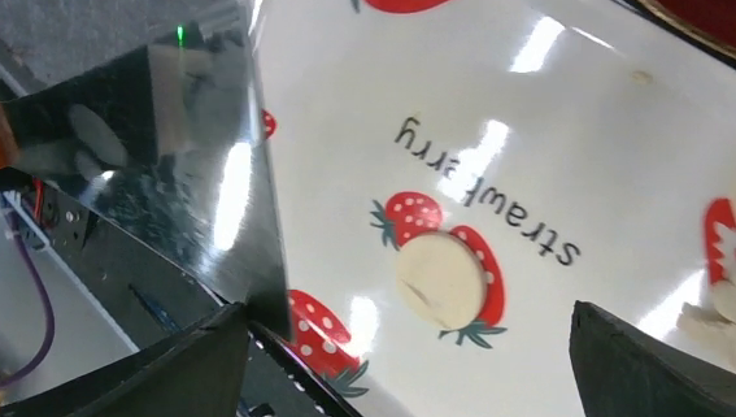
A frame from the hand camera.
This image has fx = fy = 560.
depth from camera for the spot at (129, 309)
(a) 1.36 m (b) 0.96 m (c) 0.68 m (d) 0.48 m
(d) 0.48 m
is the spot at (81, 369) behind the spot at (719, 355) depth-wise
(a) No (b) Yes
(b) Yes
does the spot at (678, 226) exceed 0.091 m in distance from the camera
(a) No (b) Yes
(b) Yes
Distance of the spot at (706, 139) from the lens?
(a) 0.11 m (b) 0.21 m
(b) 0.21 m
